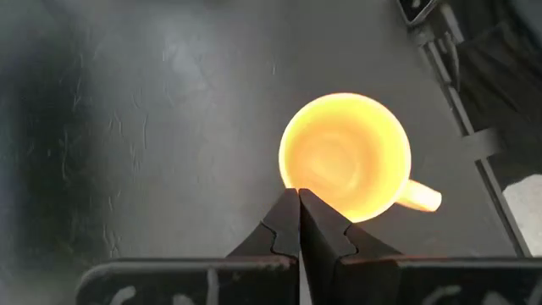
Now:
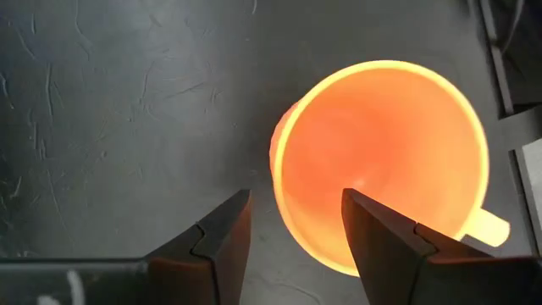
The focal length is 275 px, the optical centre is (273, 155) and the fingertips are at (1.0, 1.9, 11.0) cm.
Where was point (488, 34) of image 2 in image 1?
[443, 79]
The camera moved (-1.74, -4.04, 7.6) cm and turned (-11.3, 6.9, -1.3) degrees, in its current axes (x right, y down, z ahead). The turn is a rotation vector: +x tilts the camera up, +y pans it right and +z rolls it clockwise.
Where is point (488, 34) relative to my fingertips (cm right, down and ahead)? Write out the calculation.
Match in image 1: (443, 79)
Lens distortion: small
Without the rotation = (443, 79) rotated by (11.3, -6.9, 1.3) degrees = (413, 28)
Disparity in x = 413 - 488 = -75 px
Pixels from centre = 413 - 273 = 140 px
Depth = (focal length · move right - pixels from centre · move ahead) / disparity = (275 · (-1.74) - 140 · 7.6) / (-75) = (-478.5 - 1064) / (-75) = -1542.5 / (-75) = 20.6 cm
Right of the camera ≈ 16.4 cm
Down from the camera ≈ -9.1 cm
Offset = (right, down, depth) - fingertips = (16.4, -9.1, 20.6) - (1.0, 1.9, 11.0) = (15.4, -11.0, 9.6) cm
Would closing now pinch that exact spot? no
